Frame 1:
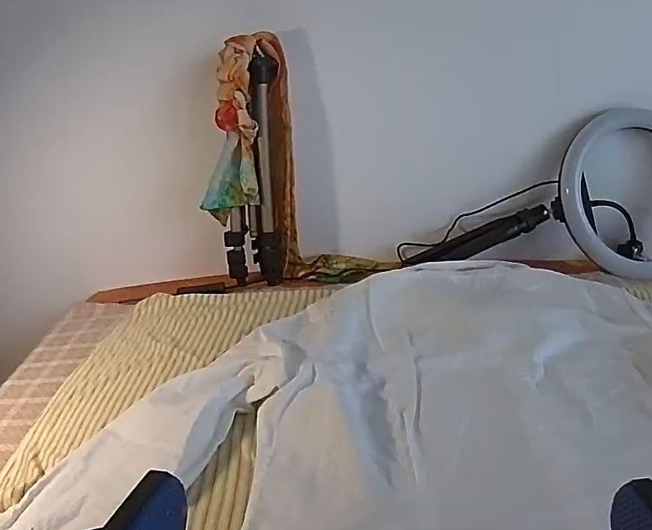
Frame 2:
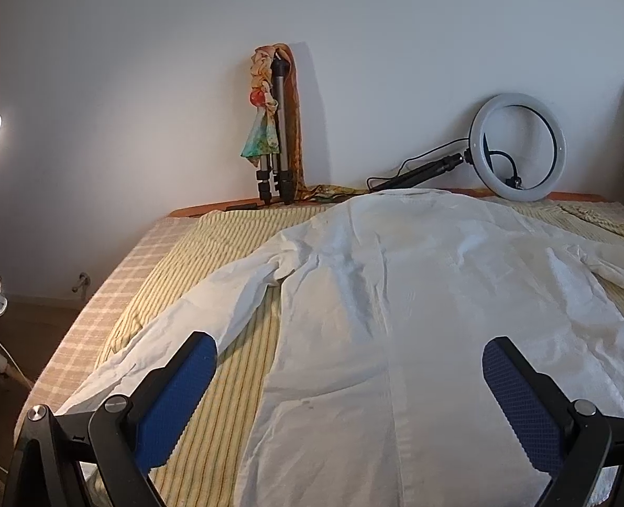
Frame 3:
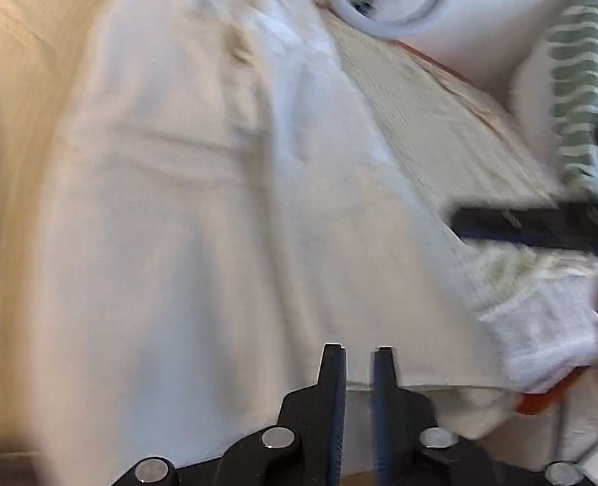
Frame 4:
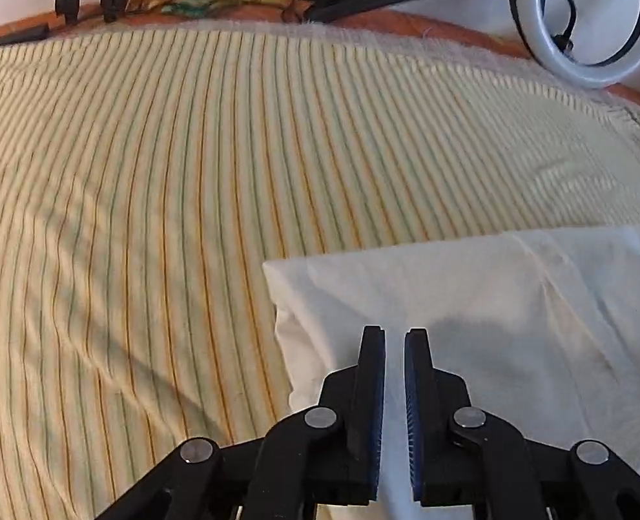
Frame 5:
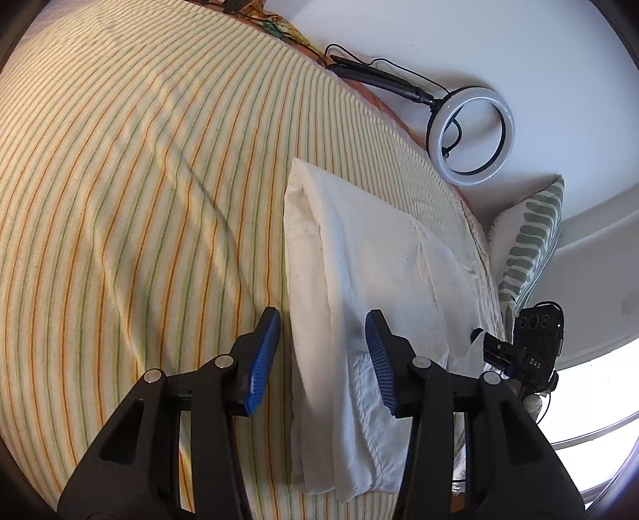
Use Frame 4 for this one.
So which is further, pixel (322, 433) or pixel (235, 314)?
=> Pixel (235, 314)
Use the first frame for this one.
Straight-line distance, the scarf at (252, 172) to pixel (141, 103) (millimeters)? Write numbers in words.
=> One hundred ninety-five millimetres
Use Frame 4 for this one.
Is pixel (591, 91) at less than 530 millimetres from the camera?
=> Yes
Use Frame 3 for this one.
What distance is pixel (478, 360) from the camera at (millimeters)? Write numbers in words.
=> One hundred eighty-five millimetres
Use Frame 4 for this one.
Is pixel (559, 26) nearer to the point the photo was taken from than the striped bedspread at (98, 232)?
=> No
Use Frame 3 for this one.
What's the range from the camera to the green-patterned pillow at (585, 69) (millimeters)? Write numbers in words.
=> Six hundred forty-five millimetres
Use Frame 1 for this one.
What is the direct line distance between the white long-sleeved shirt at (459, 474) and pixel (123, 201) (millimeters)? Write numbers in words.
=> Five hundred seventy-six millimetres
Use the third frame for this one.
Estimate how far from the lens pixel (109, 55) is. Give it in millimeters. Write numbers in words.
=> Two hundred twenty-six millimetres
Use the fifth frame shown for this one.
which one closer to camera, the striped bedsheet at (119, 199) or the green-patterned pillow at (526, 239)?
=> The striped bedsheet
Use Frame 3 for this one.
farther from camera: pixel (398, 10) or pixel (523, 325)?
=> Pixel (398, 10)
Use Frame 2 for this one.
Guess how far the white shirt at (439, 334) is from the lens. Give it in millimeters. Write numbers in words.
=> Two hundred ninety-four millimetres
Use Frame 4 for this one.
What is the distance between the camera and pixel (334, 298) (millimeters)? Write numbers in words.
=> One hundred forty-two millimetres
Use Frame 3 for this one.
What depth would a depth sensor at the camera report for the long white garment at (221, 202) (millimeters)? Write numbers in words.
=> One hundred eighty-eight millimetres
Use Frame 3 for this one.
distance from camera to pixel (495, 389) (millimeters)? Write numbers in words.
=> One hundred eighty-one millimetres
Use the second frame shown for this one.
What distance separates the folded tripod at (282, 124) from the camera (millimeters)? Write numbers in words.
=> Five hundred seventy-seven millimetres
